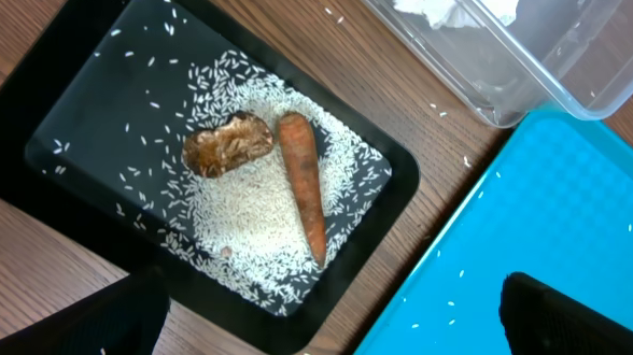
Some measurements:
How far forward is the black tray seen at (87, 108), measured from the fingertips along where the gripper points?
=> Around 18.3 cm to go.
The brown scrap: nearer than 14 cm to the end effector's fingertips?
=> no
How far must I translate sideways so my jaws align with the black tray?
=> From here, 18.8 cm to the left.
How far to the left or right of where the gripper is pointing is the carrot?
=> Roughly 2.5 cm to the left for the carrot.
what is distance of the carrot to the camera
=> I'd say 27.0 cm.
